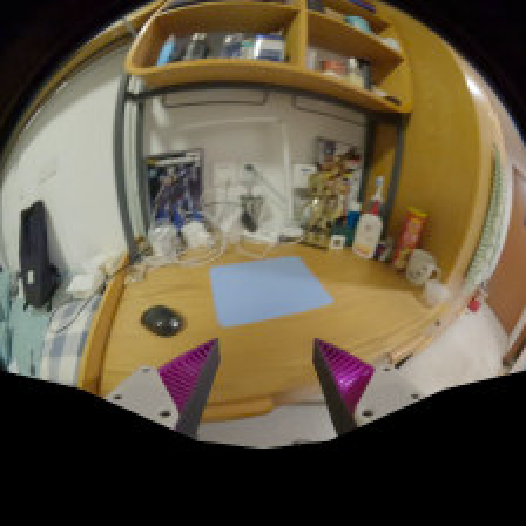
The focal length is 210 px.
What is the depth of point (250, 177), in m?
0.704
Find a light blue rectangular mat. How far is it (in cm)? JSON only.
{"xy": [266, 287], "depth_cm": 50.1}
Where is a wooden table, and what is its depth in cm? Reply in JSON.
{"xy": [353, 294], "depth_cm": 49.1}
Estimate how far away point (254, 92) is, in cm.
51.5
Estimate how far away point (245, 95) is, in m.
0.516
